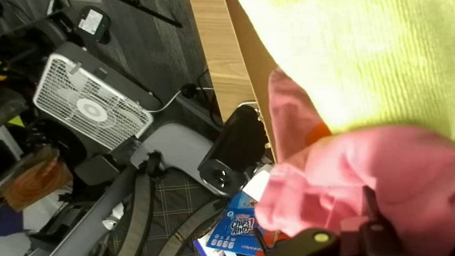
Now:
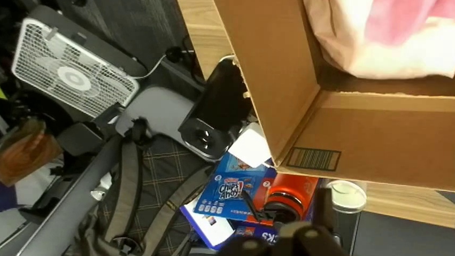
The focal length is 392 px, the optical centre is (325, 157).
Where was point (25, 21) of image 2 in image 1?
[51, 56]
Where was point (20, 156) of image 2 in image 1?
[32, 182]
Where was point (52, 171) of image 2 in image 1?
[60, 198]
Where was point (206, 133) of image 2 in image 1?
[223, 172]
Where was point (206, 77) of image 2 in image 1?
[224, 120]
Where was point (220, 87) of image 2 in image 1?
[237, 130]
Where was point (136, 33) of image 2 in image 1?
[154, 70]
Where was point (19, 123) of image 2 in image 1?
[34, 150]
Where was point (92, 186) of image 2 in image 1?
[104, 215]
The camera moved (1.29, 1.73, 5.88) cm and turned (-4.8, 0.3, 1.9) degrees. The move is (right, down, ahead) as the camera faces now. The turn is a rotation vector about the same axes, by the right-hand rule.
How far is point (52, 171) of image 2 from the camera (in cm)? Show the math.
In image 1: (60, 198)
Lens distortion: small
Corrected for the turn = (60, 198) rotated by (4.8, -0.3, -1.9) degrees = (60, 174)
Parallax in x = 60 - 52 = 8 px, too small to triangulate
Depth by eye ≈ 256.8 cm
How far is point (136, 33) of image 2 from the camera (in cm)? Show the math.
In image 1: (154, 70)
Lens distortion: small
Corrected for the turn = (154, 70) rotated by (4.8, -0.3, -1.9) degrees = (144, 41)
Parallax in x = 144 - 136 = 8 px, too small to triangulate
Depth by eye ≈ 180.8 cm
